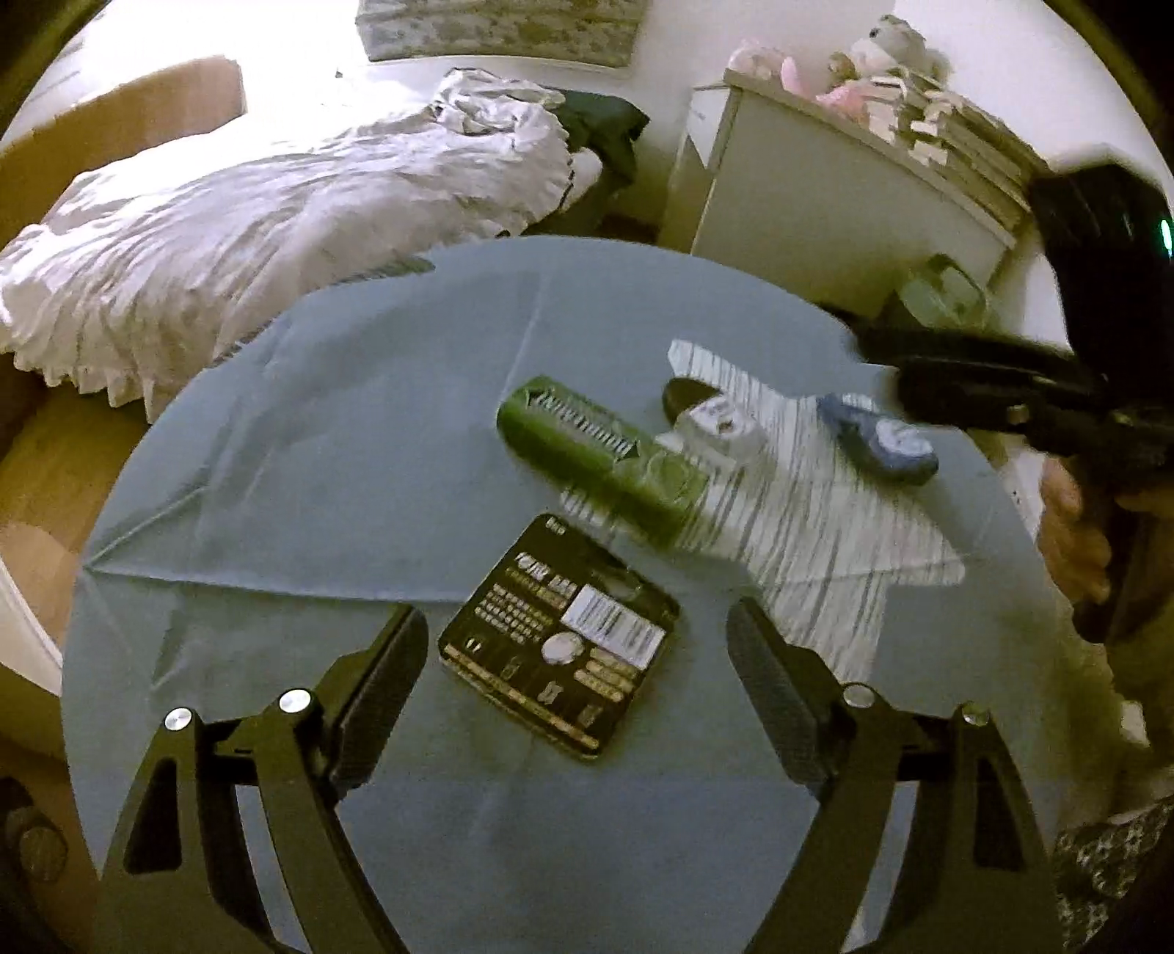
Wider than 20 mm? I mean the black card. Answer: yes
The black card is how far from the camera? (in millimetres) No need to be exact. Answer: 136
